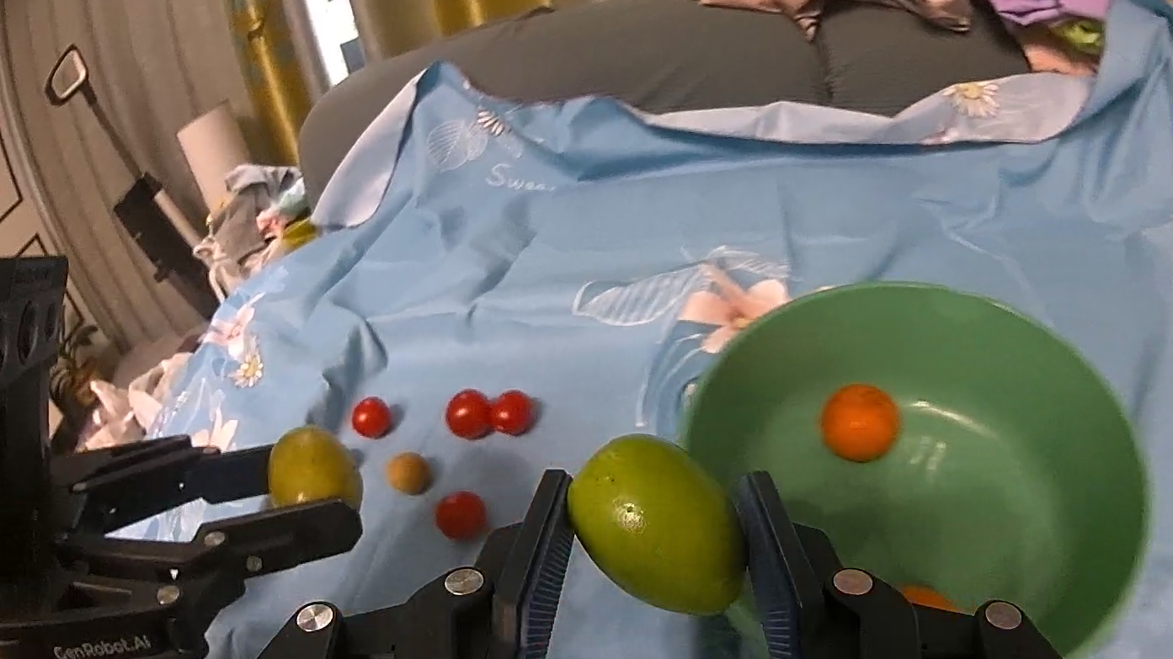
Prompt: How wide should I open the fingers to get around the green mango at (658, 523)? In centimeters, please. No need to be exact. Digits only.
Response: 3

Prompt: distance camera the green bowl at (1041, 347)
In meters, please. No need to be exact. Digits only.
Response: 0.21

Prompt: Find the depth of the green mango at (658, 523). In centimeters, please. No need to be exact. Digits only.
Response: 10

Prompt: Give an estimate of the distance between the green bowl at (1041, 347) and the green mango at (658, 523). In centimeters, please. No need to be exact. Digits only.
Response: 22

